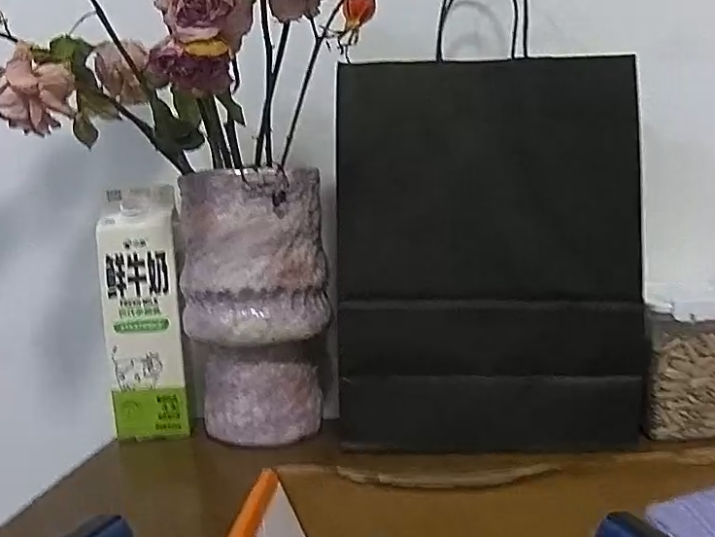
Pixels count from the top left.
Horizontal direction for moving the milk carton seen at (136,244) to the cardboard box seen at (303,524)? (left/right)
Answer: right
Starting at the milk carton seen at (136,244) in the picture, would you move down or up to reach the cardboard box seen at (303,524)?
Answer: down
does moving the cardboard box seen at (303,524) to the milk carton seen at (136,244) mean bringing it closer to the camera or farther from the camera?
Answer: farther
